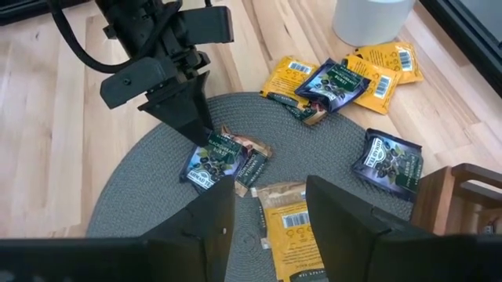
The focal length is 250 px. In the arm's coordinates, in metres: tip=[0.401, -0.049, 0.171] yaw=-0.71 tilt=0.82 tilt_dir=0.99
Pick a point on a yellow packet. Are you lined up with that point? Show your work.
Yellow packet: at (294, 231)
Where the gripper would land if it went straight down: (280, 232)
Error right in the image ~ 0.014 m
Error up in the image ~ 0.001 m
Image right, in the arm's axes = (cos(yaw), sin(yaw)) = (cos(-0.71), sin(-0.71)) = (0.758, -0.652)
Image up, in the arm's axes = (-sin(yaw), cos(yaw)) = (0.652, 0.758)
Move = error right * image right + error up * image up = 0.014 * (0.758, -0.652) + 0.001 * (0.652, 0.758) = (0.011, -0.008) m
New position = tip + move = (0.401, -0.049) + (0.011, -0.008) = (0.412, -0.057) m
Distance to move = sqrt(0.011**2 + (-0.008)**2) = 0.014 m
Lined up (within 0.02 m)? 0.014 < 0.02, so yes
